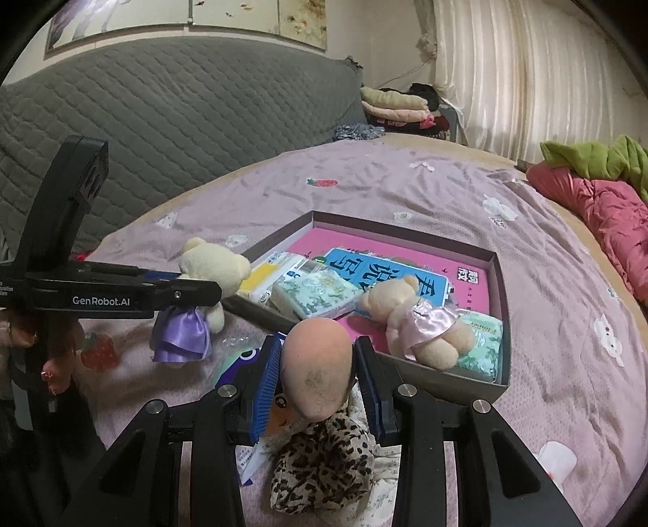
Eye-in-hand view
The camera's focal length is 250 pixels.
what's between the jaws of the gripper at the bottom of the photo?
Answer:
a doll-like figure with a smooth, tan, rounded head and a spotted outfit is between the jaws.
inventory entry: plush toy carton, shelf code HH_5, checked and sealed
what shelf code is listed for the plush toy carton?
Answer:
the shelf code listed is HH_5.
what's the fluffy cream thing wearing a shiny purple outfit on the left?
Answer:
it's a small teddy bear.
Camera-to-spot at (421,320) range (cm)?
Answer:
17.9 cm
How far off is the box at (500,324) from whoever took this picture (cm)?
Answer:
18.7 cm
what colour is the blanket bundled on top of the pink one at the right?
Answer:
lime green
